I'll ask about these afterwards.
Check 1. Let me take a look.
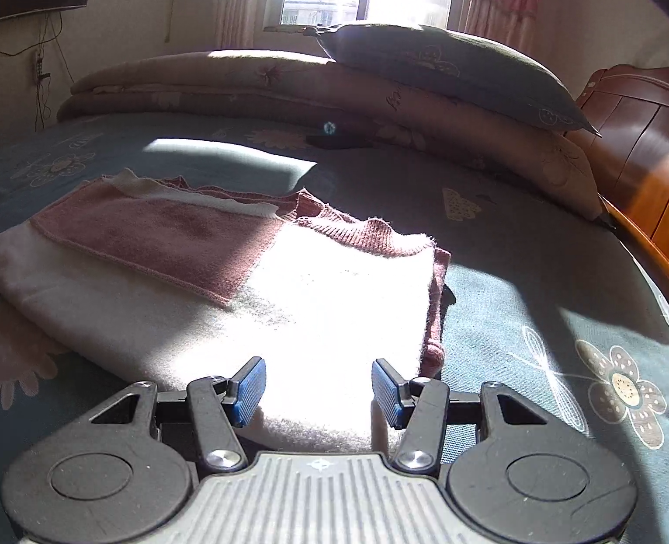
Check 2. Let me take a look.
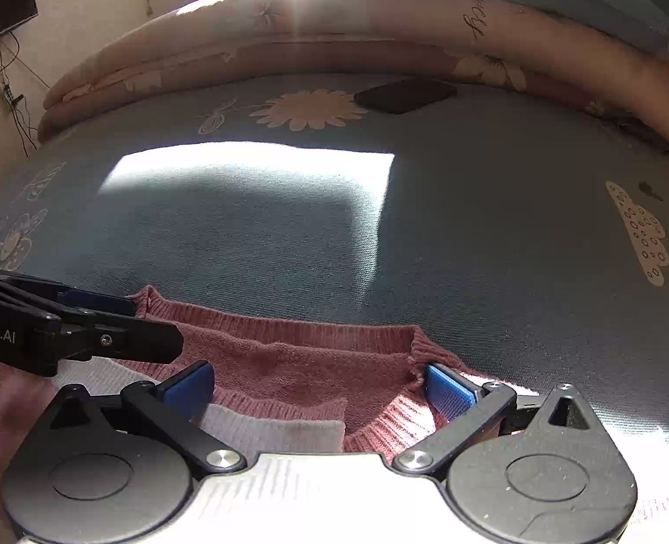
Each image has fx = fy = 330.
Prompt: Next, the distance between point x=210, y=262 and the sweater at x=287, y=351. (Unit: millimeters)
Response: 93 millimetres

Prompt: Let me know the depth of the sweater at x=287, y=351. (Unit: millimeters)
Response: 155 millimetres

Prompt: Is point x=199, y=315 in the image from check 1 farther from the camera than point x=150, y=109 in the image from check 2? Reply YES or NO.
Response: NO

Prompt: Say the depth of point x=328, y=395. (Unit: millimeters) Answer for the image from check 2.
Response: 139 millimetres

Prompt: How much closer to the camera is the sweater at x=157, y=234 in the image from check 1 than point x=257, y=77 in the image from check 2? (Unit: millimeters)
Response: 242 millimetres

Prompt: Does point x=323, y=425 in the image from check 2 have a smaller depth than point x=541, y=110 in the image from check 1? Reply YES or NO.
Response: YES

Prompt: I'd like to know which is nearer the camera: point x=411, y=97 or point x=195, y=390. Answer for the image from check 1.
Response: point x=195, y=390

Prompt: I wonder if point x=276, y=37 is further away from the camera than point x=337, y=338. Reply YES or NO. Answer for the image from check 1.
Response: YES

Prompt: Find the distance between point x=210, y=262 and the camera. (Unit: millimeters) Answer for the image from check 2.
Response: 209 millimetres

